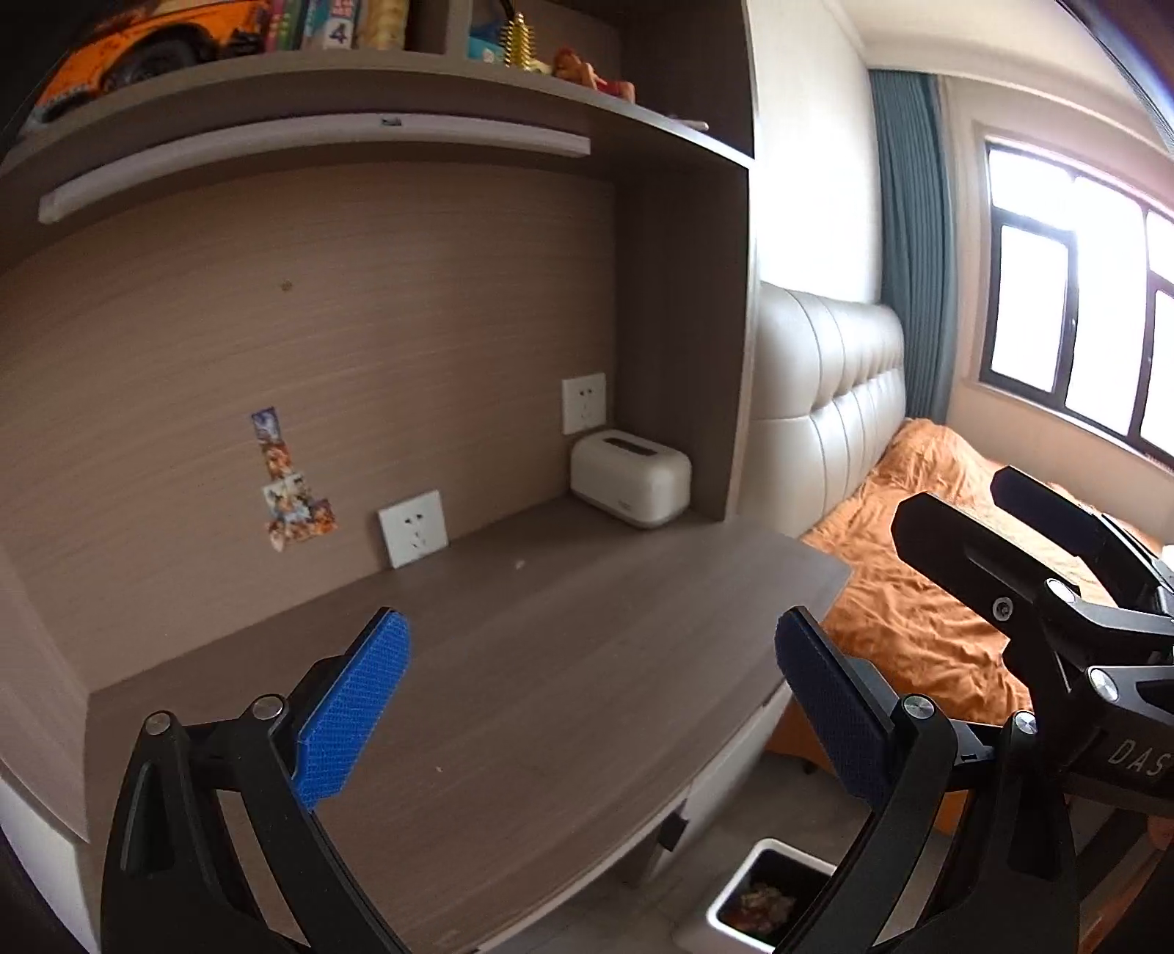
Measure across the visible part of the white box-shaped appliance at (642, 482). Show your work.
Real span ≈ 18.7 cm
Edge pixels: (571, 459), (689, 498)
Span in the image = sqrt((689 - 571)^2 + (498 - 459)^2) = 124 px
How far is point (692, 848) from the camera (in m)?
0.816
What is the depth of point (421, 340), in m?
0.481
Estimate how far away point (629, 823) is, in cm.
26.6
